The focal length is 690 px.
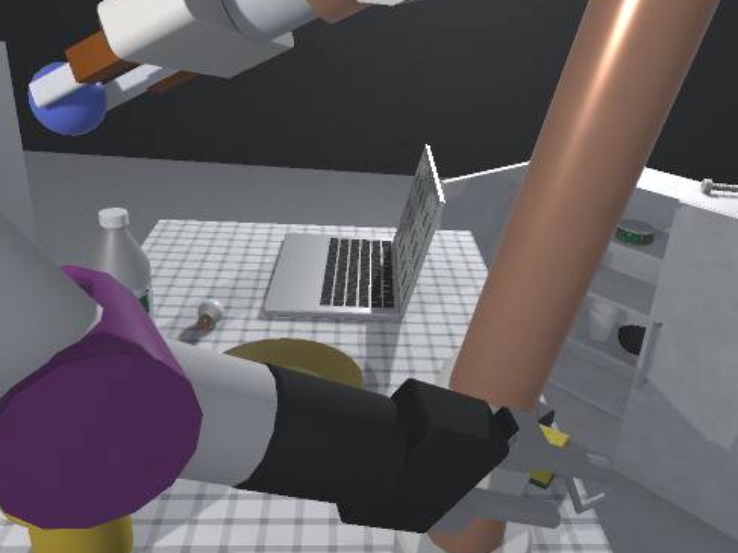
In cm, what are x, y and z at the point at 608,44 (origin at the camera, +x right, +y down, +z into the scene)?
(14.0, -13.5, 39.5)

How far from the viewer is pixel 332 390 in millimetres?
311

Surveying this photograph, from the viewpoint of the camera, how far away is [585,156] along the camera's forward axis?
1.380ft

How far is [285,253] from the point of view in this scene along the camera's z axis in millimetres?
1193

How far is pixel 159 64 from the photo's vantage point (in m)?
0.487

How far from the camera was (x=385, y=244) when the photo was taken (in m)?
1.253

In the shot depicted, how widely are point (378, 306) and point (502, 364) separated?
541 mm

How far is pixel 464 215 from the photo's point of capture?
151.4 centimetres

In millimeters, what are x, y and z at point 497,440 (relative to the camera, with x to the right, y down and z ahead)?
(65, 82, 343)

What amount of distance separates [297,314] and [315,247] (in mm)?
237

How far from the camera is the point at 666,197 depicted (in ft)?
4.715

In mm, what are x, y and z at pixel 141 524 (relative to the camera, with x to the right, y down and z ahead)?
(-209, 229, 647)

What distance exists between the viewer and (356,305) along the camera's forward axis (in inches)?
40.70

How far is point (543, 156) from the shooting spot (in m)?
0.442

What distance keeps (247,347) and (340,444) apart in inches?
24.39
